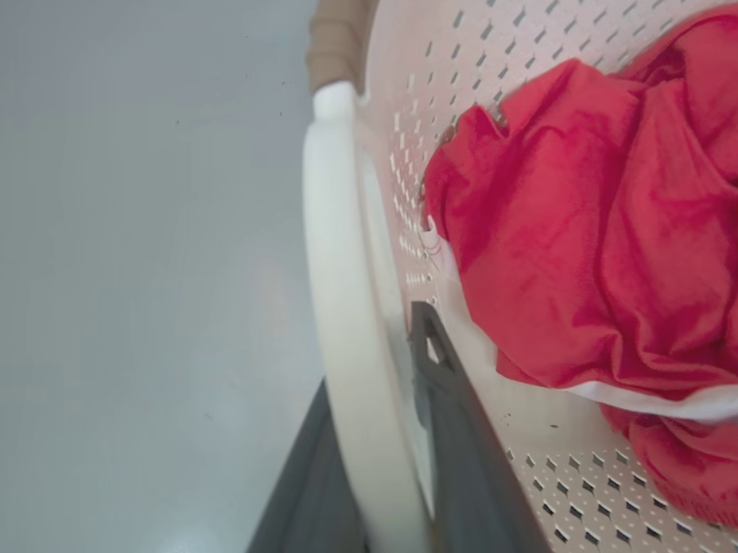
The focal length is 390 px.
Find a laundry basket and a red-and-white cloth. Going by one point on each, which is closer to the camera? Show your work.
Laundry basket: at (425, 45), depth ~ 12.7 cm
Red-and-white cloth: at (673, 212), depth ~ 15.9 cm
Depths: 12.7 < 15.9
Closer: laundry basket
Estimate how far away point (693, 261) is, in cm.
15.6
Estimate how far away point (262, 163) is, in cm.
26.1
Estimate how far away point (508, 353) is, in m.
0.193
